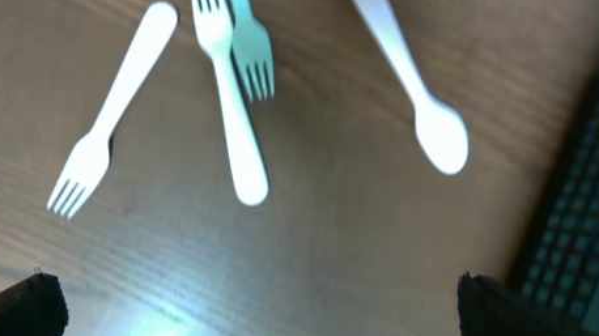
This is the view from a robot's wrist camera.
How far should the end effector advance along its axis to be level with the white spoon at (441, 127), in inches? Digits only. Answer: 8.0
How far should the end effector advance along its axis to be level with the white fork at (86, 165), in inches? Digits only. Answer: 7.4
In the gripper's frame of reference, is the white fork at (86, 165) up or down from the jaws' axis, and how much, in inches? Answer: 2.7 down
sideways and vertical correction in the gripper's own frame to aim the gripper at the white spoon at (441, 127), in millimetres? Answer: 130 right; 46 down
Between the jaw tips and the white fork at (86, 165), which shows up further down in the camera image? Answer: the jaw tips
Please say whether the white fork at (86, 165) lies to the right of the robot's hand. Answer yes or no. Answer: no
